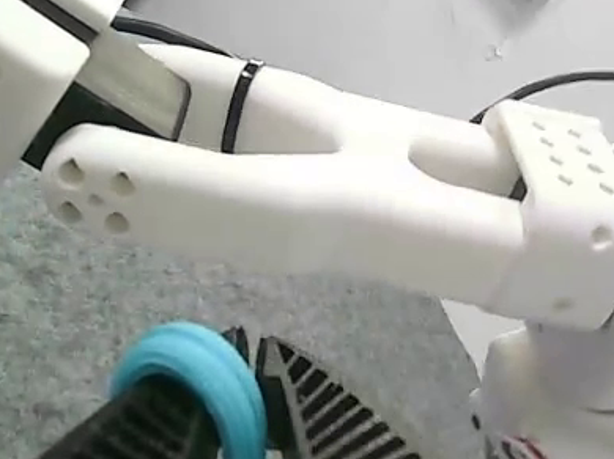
**Question:** Depth of the spot at pixel (362,36) from the viewer?
**Answer:** 83.6 cm

**Question:** How far does the camera sit from the spot at pixel (372,302)?
**Answer:** 60.7 cm

**Question:** Give the depth of the spot at pixel (451,370) relative to the camera.
**Answer:** 61.4 cm

**Question:** From this vantage point, how far off is the spot at pixel (38,378)?
**Answer:** 37.1 cm

**Question:** What depth would a depth sensor at the camera report for the spot at pixel (104,302)?
**Answer:** 42.9 cm

**Question:** Where along the depth axis is the spot at pixel (454,436), counting from the camera?
**Answer:** 55.8 cm

**Question:** Quick one: depth of the spot at pixel (103,379)?
**Answer:** 39.4 cm

